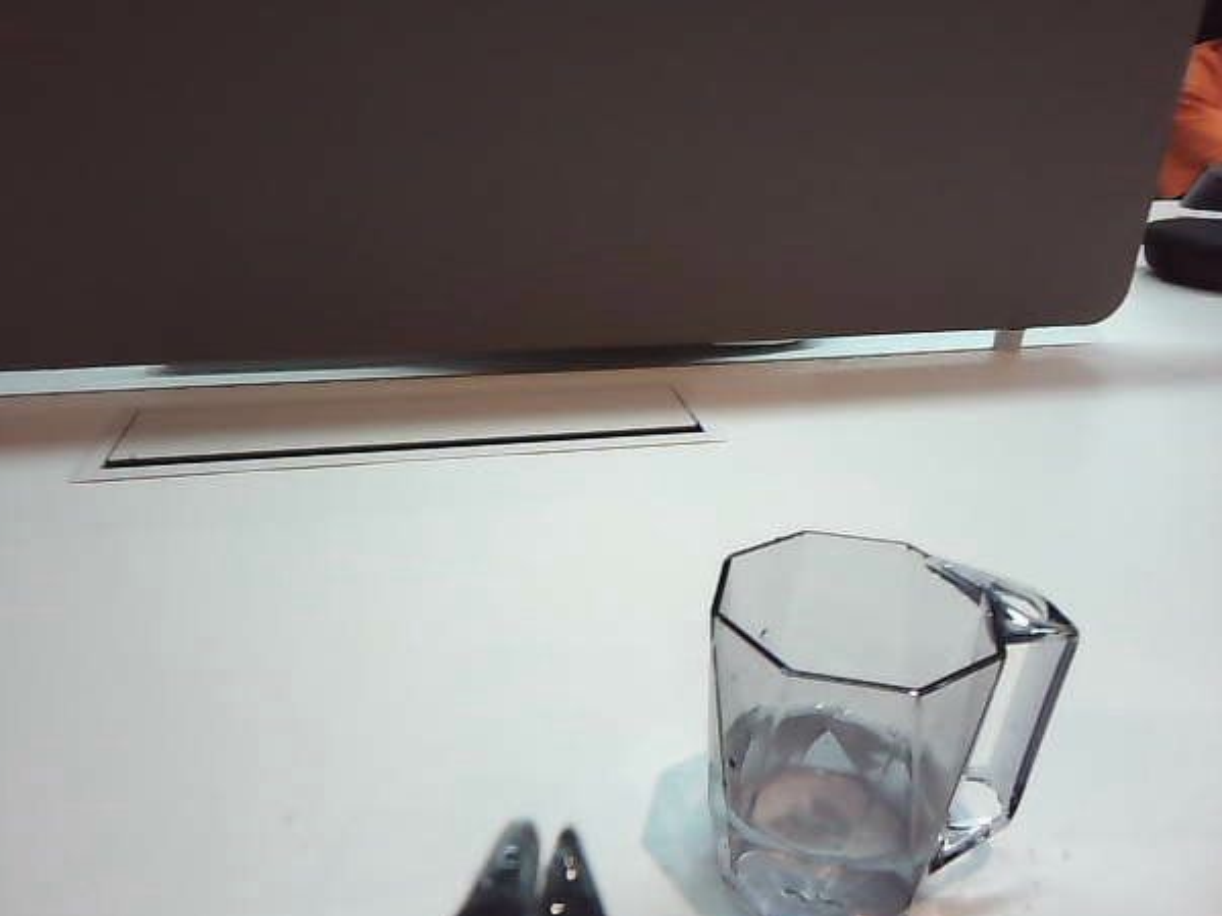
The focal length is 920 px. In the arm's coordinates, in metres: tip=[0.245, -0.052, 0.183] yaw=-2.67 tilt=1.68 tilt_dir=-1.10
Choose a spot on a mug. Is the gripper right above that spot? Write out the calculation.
Mug: pixel (863, 737)
Where the gripper would land: below the image
Gap right in the image ≈ 0.065 m
Gap up in the image ≈ 0.115 m
Image right, in the arm's axes = (cos(yaw), sin(yaw)) = (cos(-2.67), sin(-2.67)) = (-0.891, -0.454)
Image up, in the arm's axes = (-sin(yaw), cos(yaw)) = (0.454, -0.891)
Move = gap right * image right + gap up * image up = 0.065 * (-0.891, -0.454) + 0.115 * (0.454, -0.891) = (-0.006, -0.132) m
Goal = tip + move = (0.245, -0.052) + (-0.006, -0.132) = (0.239, -0.184) m
Distance to move = sqrt((-0.006)^2 + (-0.132)^2) = 0.132 m
Lined up (within 0.02 m)? 0.132 >= 0.02, so no
